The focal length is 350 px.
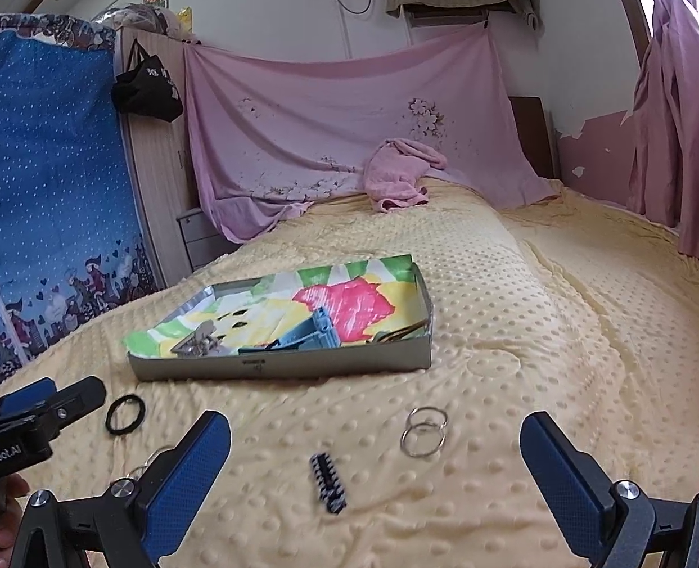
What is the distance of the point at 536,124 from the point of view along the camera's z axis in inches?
58.35

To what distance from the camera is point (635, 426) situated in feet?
0.738

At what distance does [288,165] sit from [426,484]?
5.164 feet

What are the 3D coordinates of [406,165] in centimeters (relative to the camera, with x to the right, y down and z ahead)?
(22.2, -48.2, 132.4)

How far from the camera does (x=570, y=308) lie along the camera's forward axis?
0.462m

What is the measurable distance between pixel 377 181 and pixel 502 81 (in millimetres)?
963

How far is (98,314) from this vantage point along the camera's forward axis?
0.959 m

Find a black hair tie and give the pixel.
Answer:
(125, 413)

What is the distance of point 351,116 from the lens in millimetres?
1623

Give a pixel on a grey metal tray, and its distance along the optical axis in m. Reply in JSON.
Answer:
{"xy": [279, 367], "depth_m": 0.310}

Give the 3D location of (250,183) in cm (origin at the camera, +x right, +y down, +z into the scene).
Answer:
(-45.9, -47.2, 151.3)

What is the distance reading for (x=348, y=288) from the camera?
0.510 m

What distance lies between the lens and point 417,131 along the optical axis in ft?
5.272

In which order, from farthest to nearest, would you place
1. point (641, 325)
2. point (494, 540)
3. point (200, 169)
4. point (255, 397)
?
point (200, 169)
point (641, 325)
point (255, 397)
point (494, 540)

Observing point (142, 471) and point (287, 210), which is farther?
point (287, 210)

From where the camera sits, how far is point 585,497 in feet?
0.173

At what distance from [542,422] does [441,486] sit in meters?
0.120

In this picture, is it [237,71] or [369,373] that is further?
[237,71]

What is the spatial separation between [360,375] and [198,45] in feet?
7.386
